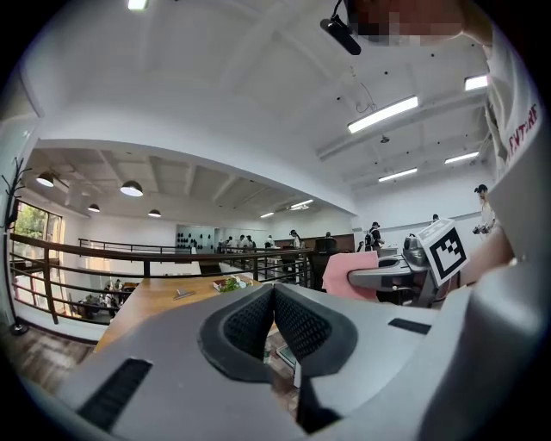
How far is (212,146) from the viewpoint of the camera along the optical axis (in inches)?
55.89

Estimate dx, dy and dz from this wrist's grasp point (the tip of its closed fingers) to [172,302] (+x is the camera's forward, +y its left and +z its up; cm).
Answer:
(42.0, 55.0, -38.6)

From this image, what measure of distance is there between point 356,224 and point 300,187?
3539 millimetres

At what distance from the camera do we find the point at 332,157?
3190mm

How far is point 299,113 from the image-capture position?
6.917ft

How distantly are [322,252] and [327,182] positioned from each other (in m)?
2.427

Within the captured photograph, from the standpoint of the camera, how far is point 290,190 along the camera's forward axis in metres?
2.391

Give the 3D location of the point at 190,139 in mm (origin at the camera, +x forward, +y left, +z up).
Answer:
(1247, 979, 969)

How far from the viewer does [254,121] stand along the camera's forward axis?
1.967 meters

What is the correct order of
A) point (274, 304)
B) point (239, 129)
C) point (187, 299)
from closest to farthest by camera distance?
1. point (274, 304)
2. point (187, 299)
3. point (239, 129)

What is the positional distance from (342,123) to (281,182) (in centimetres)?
195.5

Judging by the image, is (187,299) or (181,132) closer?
(187,299)

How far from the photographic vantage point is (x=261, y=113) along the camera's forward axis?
6.850 ft

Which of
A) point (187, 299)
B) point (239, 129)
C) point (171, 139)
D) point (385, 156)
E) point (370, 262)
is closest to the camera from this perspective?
point (370, 262)

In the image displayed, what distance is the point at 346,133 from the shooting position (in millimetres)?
2449

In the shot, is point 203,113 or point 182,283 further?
point 203,113

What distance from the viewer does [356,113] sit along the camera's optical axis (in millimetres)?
1862

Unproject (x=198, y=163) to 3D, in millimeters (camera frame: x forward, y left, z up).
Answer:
(1387, 911, 711)

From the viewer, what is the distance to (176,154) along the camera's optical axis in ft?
3.832

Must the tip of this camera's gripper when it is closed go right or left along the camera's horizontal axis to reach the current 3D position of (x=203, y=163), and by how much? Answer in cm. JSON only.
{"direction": "left", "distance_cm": 85.5}

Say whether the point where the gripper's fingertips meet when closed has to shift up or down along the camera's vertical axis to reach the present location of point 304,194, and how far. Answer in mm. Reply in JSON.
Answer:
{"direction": "up", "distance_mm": 604}

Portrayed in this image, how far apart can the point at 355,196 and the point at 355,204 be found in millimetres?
353

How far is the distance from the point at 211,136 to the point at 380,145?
3.780 m

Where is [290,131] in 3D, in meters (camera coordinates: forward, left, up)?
(2.575, -0.391, 2.028)

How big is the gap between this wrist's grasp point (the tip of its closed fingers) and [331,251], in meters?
1.563

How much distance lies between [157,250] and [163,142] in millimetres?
5303
